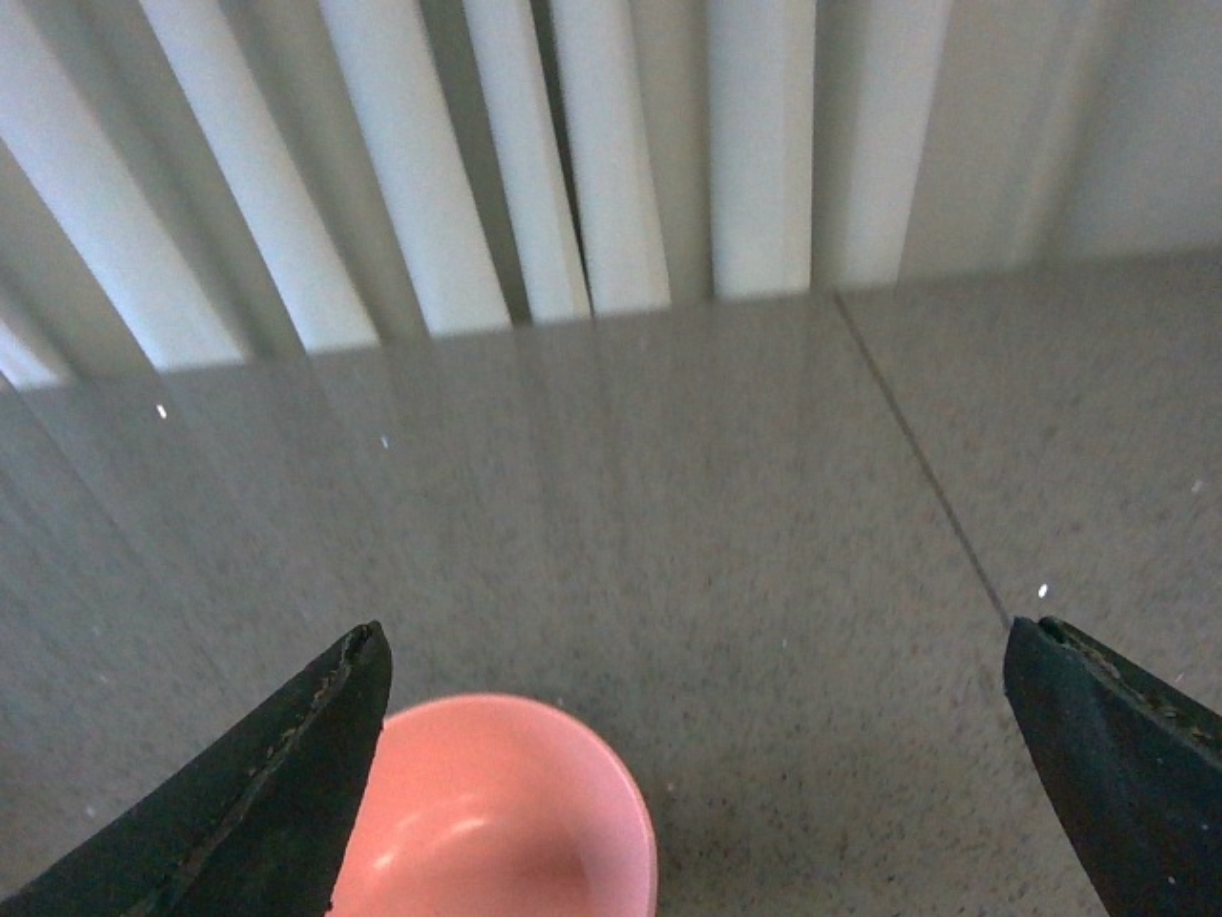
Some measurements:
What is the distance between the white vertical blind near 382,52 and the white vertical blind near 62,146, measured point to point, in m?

0.220

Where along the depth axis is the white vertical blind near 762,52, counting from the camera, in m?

0.470

